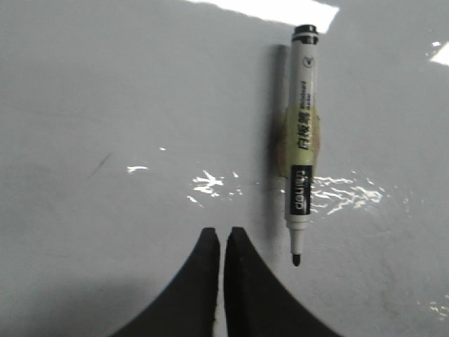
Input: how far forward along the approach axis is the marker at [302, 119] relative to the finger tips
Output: 9.4 cm
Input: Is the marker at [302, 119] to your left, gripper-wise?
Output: Nope
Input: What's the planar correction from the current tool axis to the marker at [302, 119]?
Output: Right 4.6 cm, up 2.1 cm
